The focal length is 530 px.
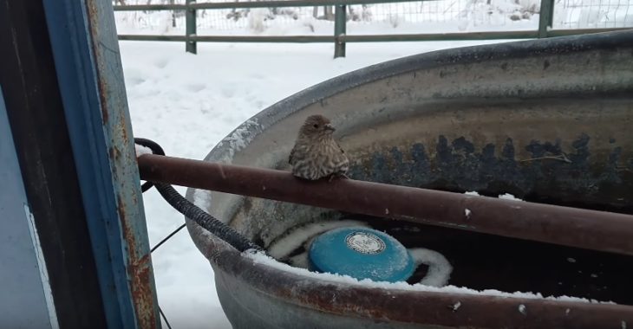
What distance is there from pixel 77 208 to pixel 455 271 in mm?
1564

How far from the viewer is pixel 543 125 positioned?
244cm

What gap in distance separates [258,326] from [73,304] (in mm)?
429

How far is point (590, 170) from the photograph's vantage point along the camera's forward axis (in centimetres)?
242

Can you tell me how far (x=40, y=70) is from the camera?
1.02m

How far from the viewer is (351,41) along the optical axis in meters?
5.95

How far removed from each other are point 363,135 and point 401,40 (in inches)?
143

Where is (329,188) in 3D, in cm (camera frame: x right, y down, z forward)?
(3, 5, 120)

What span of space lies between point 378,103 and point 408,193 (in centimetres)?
129

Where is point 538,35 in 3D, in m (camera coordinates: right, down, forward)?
(2.18, -1.27, 5.20)

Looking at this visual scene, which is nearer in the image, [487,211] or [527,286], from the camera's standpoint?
[487,211]

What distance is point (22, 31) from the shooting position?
3.28ft

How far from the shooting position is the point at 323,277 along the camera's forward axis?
3.52 ft

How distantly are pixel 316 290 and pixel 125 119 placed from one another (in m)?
0.53

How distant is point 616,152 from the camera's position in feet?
7.81

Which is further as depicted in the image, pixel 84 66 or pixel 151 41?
pixel 151 41

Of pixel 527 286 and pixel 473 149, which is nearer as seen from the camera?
pixel 527 286

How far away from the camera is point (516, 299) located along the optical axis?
3.14 ft

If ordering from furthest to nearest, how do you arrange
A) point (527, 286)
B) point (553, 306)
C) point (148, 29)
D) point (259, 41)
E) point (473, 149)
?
1. point (148, 29)
2. point (259, 41)
3. point (473, 149)
4. point (527, 286)
5. point (553, 306)

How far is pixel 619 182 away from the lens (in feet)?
7.83

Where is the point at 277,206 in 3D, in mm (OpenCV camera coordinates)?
(-157, 168, 2113)

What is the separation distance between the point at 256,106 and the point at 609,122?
3.15 m

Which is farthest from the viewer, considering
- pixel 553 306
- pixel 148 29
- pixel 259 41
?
pixel 148 29
